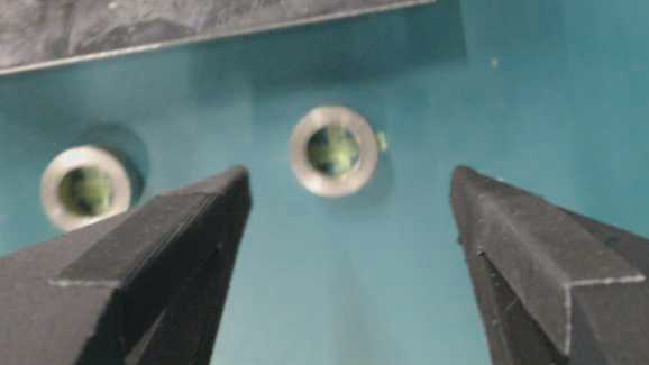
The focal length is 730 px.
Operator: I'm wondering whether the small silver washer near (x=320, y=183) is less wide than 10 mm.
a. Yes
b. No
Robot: b
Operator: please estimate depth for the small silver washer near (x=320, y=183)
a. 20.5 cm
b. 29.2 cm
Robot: a
